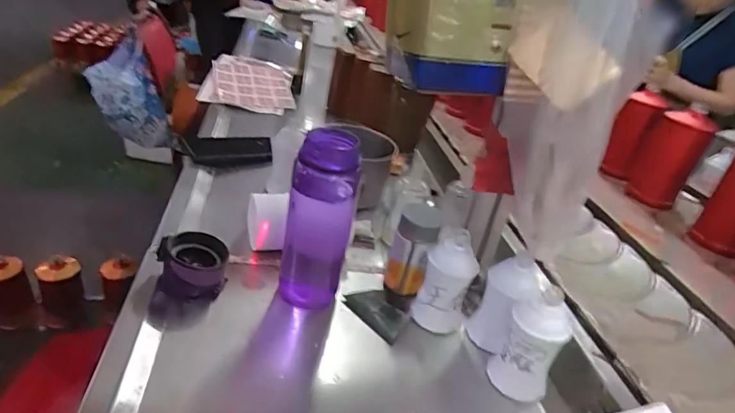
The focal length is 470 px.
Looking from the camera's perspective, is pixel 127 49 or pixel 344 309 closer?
pixel 344 309

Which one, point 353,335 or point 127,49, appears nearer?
point 353,335

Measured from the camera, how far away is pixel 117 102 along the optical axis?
49.46 inches

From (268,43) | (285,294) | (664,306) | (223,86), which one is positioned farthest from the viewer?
(268,43)

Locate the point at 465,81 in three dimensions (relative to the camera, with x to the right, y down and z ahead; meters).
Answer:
(0.098, -0.125, 0.476)

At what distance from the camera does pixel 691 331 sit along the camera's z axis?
0.574 m

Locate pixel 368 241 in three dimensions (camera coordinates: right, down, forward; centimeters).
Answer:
(0.1, 5.0, 68.1)

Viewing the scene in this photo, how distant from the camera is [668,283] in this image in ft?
2.140

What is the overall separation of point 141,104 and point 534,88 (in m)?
1.186

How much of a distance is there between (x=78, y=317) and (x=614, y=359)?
47.11 inches

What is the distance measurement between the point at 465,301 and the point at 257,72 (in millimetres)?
803

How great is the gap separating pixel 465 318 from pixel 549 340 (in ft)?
0.466

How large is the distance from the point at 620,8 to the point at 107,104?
1.251m

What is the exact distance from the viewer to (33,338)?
1.173m

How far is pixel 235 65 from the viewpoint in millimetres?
1144

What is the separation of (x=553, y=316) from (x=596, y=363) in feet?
0.294

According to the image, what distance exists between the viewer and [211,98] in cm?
108.2

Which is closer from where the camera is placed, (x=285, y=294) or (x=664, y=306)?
(x=285, y=294)

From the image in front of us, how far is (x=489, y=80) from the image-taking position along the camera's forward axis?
469 mm

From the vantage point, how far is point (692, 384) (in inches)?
19.55

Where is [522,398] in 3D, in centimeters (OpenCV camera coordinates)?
(15.7, 19.5, 48.2)

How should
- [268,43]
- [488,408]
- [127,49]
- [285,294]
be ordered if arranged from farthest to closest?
[268,43], [127,49], [285,294], [488,408]

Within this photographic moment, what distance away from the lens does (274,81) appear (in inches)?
44.01
